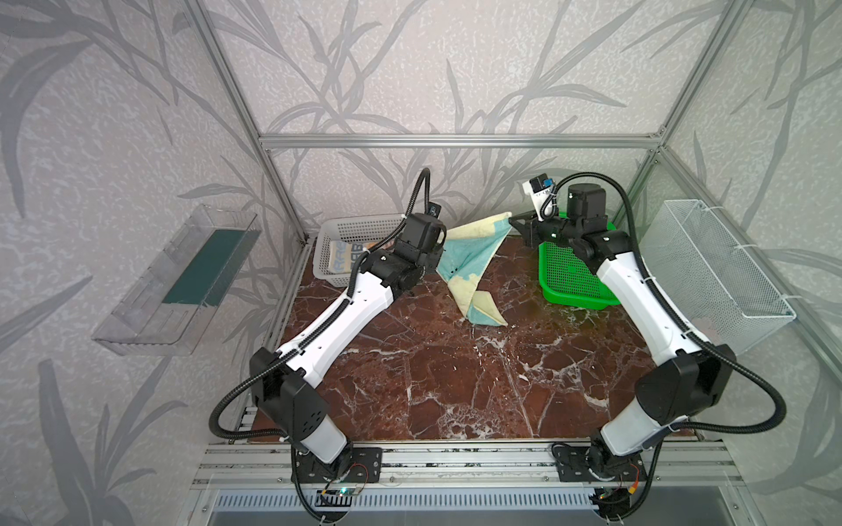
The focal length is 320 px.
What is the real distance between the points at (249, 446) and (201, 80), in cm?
89.3
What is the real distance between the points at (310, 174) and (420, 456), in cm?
90.2
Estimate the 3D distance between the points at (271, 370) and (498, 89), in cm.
85.2
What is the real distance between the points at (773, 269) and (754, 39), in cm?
50.8
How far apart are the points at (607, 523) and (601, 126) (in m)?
1.01
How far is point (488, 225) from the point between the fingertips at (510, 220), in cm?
5.4
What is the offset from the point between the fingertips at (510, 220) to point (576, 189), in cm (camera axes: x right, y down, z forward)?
8.5, -3.2, -18.5
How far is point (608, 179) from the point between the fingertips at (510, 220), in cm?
23.1
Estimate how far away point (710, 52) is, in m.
0.78
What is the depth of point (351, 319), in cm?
48.2
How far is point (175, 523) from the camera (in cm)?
68.9
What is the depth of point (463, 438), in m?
0.80
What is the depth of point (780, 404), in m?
0.40
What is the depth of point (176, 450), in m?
0.69
